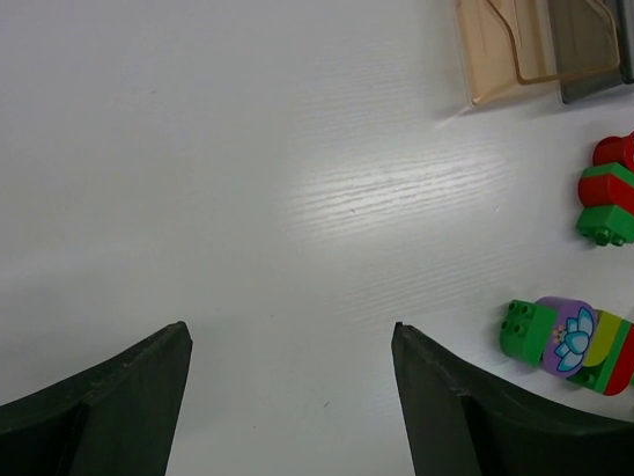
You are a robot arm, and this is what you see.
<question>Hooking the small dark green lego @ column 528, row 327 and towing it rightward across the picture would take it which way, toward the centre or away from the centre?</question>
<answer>away from the centre</answer>
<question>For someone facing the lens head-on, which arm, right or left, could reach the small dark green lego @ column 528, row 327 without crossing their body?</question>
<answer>left</answer>
